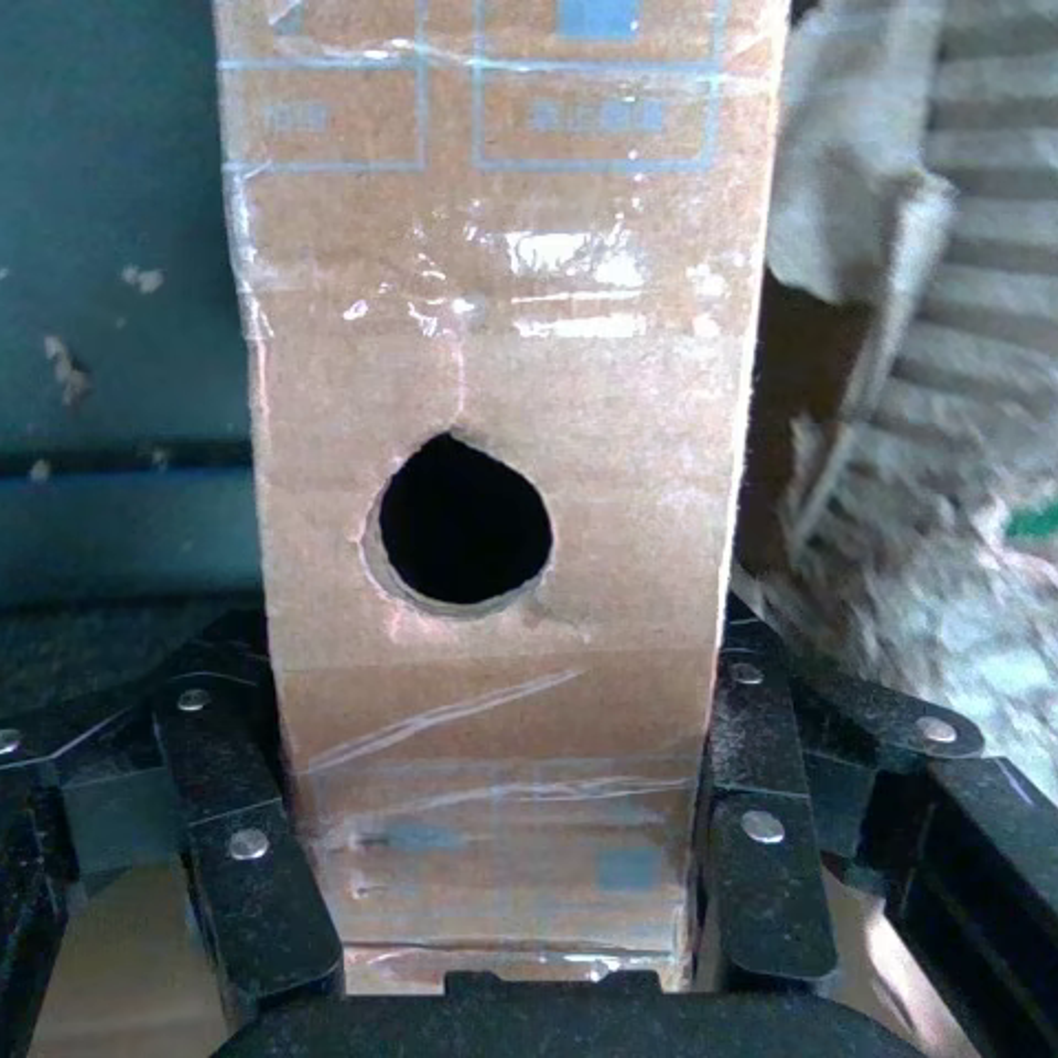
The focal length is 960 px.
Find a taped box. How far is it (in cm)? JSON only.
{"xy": [499, 153], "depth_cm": 8.6}
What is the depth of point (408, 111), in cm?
8.5
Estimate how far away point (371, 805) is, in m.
0.113
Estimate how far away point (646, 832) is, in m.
0.114
